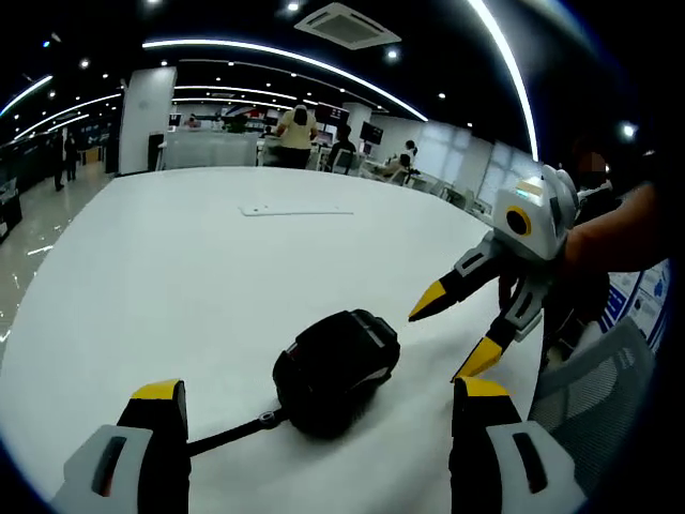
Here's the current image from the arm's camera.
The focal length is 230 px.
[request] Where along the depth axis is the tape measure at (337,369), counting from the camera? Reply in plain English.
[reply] I'd estimate 4.6 inches.
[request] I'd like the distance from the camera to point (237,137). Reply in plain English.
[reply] Approximately 36.6 inches.
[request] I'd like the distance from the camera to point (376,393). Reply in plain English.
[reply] The depth is 7.2 inches.
